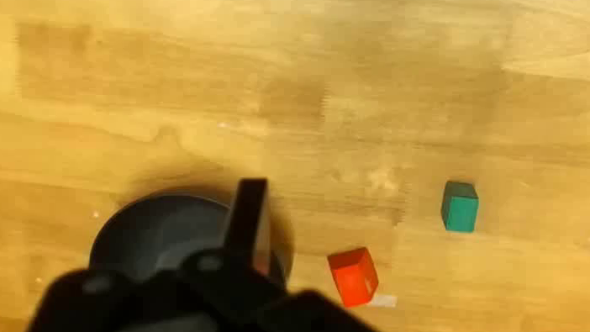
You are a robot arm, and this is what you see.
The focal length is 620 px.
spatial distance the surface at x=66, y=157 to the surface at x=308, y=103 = 23.3 cm
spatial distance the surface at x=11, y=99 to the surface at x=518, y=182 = 46.1 cm
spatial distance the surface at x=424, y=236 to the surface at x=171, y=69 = 27.4 cm
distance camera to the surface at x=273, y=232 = 58.7 cm
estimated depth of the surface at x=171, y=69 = 54.4 cm
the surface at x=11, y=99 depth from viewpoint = 57.0 cm
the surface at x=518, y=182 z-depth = 54.2 cm
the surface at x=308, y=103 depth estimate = 54.1 cm
